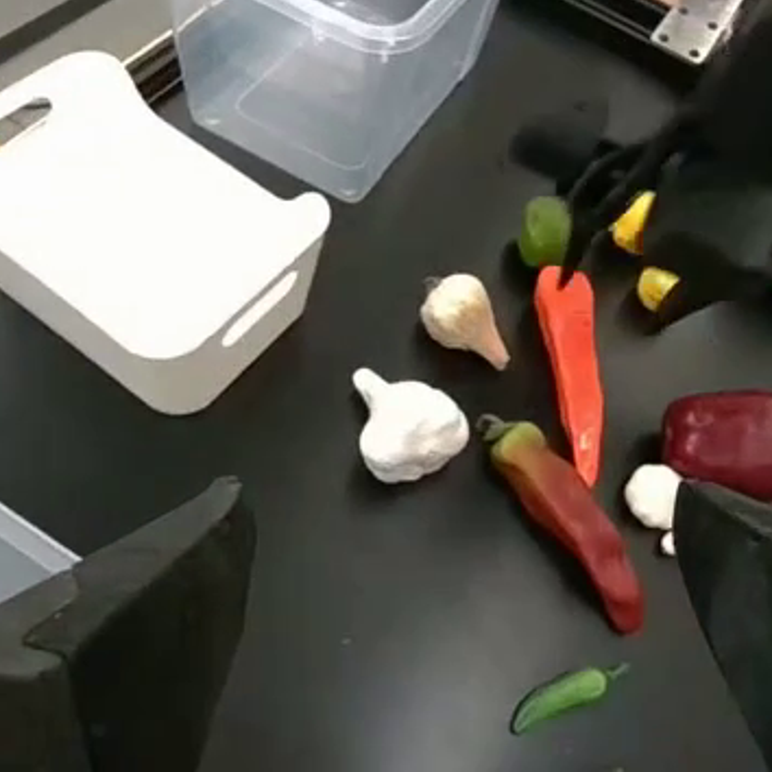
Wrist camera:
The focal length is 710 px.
<question>Identify whether the red pepper near x=541, y=476 is left or right of the gripper in the image.</question>
<answer>Right.</answer>
<question>Estimate the distance between the fingertips and the green chili near x=565, y=694. Round it.</question>
<answer>About 29 cm.</answer>
<question>How far must I translate sideways so my jaws align with the carrot near x=561, y=304? Round it.</question>
<answer>Right 9 cm.</answer>
<question>Would the carrot near x=561, y=304 remain out ahead of the end effector after it moves 80 cm forward? (Y/N)</question>
<answer>N.</answer>
<question>Along the approach axis, how far is the red pepper near x=541, y=476 ahead of the jaws? Round it.</question>
<answer>About 25 cm.</answer>
